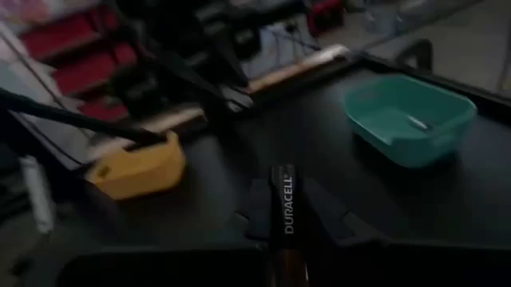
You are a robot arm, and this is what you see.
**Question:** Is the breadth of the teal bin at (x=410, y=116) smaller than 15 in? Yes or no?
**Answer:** Yes

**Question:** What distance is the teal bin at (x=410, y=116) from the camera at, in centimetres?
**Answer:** 39.6 cm

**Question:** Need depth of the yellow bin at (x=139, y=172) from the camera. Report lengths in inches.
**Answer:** 16.3 in

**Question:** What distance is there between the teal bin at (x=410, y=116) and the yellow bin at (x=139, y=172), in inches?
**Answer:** 17.0 in

